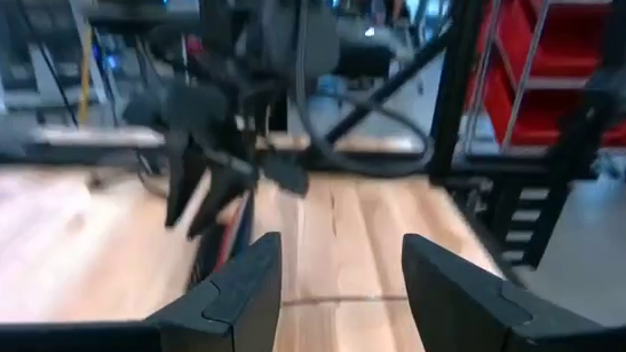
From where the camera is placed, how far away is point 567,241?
4.903 feet

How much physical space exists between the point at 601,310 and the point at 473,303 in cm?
147.2

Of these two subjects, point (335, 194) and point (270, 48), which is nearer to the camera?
point (270, 48)

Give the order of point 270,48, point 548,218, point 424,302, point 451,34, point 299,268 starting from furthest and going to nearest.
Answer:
1. point 548,218
2. point 451,34
3. point 299,268
4. point 270,48
5. point 424,302

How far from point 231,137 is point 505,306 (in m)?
0.280

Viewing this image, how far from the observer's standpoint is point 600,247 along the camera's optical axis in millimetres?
1464

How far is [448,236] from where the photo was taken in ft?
1.617

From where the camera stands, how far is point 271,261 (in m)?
0.084

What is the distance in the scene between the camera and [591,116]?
0.558 m

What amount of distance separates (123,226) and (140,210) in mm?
43

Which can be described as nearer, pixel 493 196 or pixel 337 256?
pixel 337 256

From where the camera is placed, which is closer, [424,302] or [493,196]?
[424,302]

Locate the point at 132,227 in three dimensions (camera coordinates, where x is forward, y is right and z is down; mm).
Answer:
(497, -245, 70)

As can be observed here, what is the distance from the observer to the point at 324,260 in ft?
1.453

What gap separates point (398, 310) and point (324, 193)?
0.861 feet

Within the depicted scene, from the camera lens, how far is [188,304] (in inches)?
2.51

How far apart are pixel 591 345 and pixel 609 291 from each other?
1.588 metres

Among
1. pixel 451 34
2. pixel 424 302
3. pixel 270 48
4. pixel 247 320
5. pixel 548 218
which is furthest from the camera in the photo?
pixel 548 218

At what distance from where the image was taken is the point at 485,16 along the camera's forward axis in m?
0.526

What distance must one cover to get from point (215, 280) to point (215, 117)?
0.809 ft

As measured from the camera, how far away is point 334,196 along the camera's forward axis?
59.0 centimetres

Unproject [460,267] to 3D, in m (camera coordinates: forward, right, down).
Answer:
(0.081, 0.033, 0.020)

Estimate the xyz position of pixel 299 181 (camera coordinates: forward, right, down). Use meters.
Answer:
(0.335, -0.012, 0.005)
